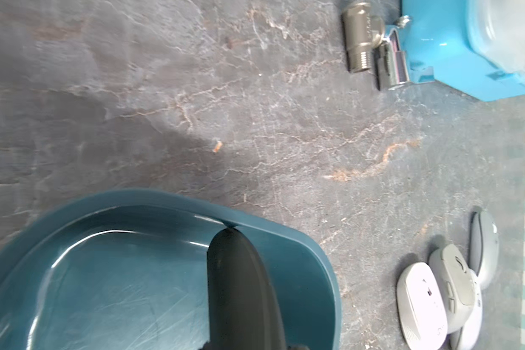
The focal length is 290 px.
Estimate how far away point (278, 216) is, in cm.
22.7
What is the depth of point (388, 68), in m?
0.283
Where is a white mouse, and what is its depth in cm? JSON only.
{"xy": [424, 321], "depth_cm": 30.3}
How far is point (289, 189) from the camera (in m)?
0.233
